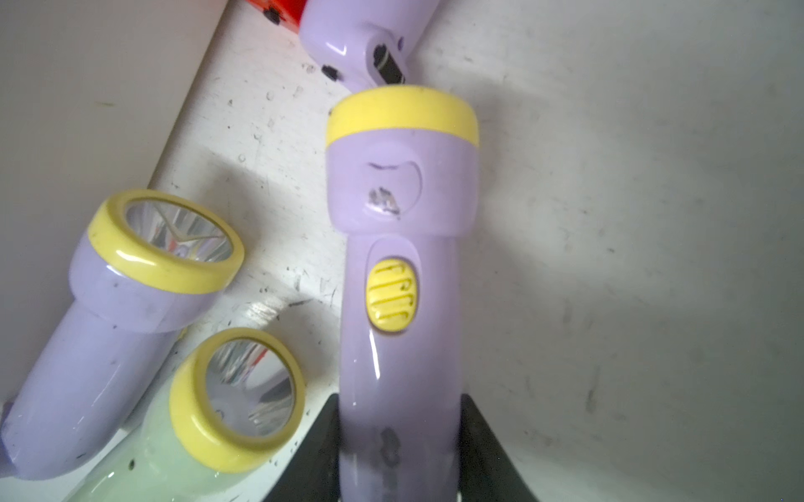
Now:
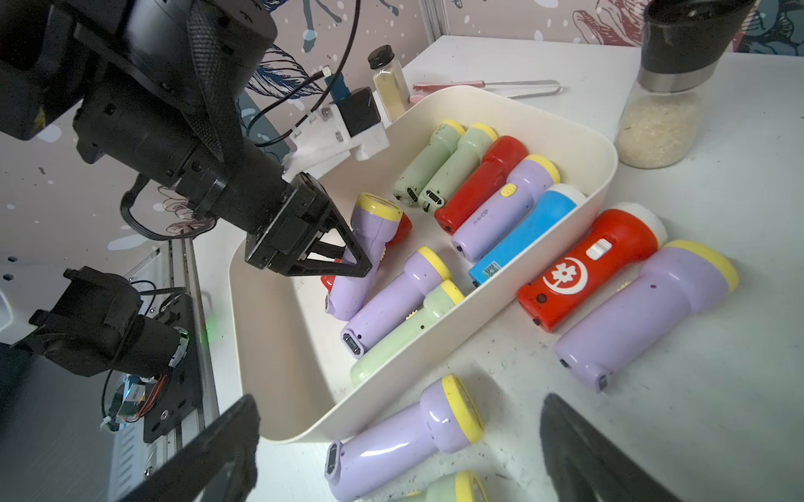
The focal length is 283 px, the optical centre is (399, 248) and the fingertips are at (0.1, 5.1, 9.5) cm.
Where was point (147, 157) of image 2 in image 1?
out of view
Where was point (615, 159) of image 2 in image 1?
out of view
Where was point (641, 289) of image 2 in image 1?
out of view
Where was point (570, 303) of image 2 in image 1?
out of view
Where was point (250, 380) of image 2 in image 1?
out of view
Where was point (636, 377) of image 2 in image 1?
[453, 49]
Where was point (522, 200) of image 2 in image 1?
out of view
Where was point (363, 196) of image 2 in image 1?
out of view
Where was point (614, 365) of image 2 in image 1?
[401, 23]
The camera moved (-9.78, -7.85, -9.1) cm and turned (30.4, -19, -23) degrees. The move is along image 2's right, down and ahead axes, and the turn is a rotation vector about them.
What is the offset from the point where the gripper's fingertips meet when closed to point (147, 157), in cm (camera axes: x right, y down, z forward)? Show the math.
In image 1: out of view, so can't triangulate
Depth ≈ 16.7 cm
Right of the camera ≈ -15.0 cm
Down from the camera ≈ -5.0 cm
From the fingertips = (right, down, depth) − fingertips = (-15.0, -5.0, 16.7) − (0.1, 5.1, 9.5) = (-15.1, -10.1, 7.2) cm
Would closing now pinch that exact spot? no
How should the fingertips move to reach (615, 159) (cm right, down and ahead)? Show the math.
In image 1: out of view, so can't triangulate
Depth ≈ 21.8 cm
Right of the camera ≈ 16.7 cm
Down from the camera ≈ -6.4 cm
From the fingertips = (right, down, depth) − fingertips = (16.7, -6.4, 21.8) − (0.1, 5.1, 9.5) = (16.6, -11.5, 12.3) cm
Would closing now pinch that exact spot? no
